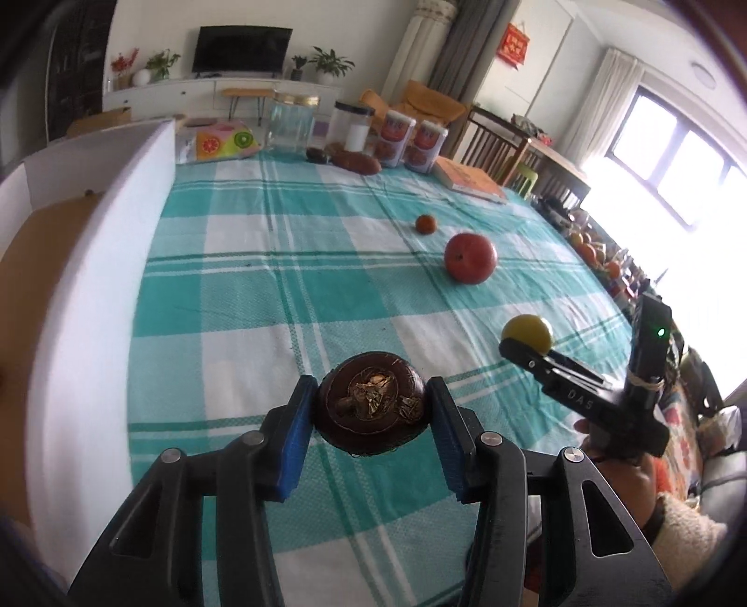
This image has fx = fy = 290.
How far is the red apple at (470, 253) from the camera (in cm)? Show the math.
Physical span ≈ 6.3 cm
Endpoints: (470, 233), (470, 284)
Span in the image = 284 - 233 = 51 px
Distance from the camera = focal length · physical span / span in the image = 290 · 6.3 / 51 = 35.8 cm
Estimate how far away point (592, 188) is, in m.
2.246
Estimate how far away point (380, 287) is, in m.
0.310
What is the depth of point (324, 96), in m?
2.142
